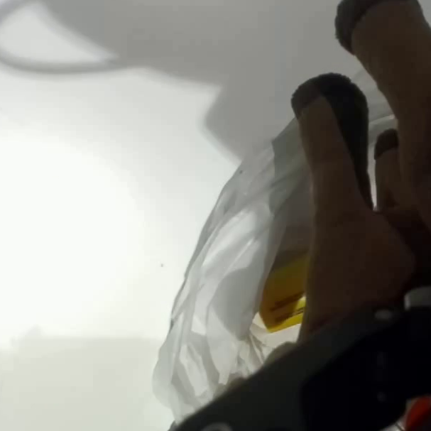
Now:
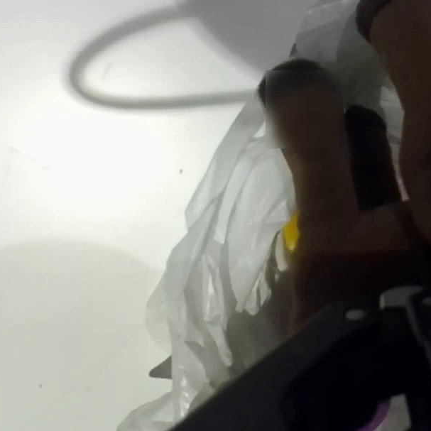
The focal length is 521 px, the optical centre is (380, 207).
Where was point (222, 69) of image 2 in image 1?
[178, 184]
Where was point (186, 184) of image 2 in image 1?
[166, 275]
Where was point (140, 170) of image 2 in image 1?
[129, 273]
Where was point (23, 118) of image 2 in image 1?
[32, 255]
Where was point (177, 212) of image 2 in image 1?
[163, 297]
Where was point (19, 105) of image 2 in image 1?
[28, 246]
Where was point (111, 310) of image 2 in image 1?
[124, 384]
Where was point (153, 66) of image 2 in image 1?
[125, 194]
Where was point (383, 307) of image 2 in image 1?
on the gripper
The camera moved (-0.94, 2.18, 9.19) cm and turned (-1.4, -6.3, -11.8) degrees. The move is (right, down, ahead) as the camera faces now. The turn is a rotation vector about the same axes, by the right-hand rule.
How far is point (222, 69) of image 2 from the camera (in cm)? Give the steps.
Same point in image 1: (178, 184)
Lens distortion: small
Without the rotation = (178, 184) rotated by (1.4, 6.3, 11.8) degrees = (251, 139)
Parallax in y = 139 - 69 = 70 px
Pixels from centre = 139 - 207 = -68 px
Depth = (focal length × move down - pixels from centre × move ahead) / parallax = (521 × 2.18 - (-68) × 9.19) / 70 = (1135.78 - (-624.92)) / 70 = 1760.7 / 70 = 25.2 cm
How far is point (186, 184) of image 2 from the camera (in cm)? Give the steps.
Same point in image 1: (166, 275)
Lens distortion: small
Without the rotation = (166, 275) rotated by (1.4, 6.3, 11.8) degrees = (223, 222)
Parallax in y = 222 - 184 = 38 px
Pixels from centre = 222 - 207 = 15 px
Depth = (focal length × move down - pixels from centre × move ahead) / parallax = (521 × 2.18 - 15 × 9.19) / 38 = (1135.78 - 137.85) / 38 = 997.93 / 38 = 26.3 cm
